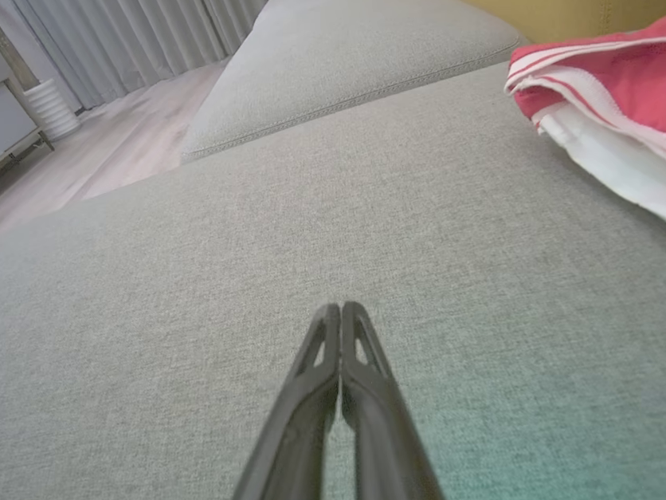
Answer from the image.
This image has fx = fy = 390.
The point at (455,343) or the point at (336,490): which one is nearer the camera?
The point at (336,490).

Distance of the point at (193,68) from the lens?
344.7cm.

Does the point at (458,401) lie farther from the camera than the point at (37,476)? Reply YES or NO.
NO.

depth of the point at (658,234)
15.6cm.

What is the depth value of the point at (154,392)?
16.8cm.

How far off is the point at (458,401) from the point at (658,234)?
11.0cm.

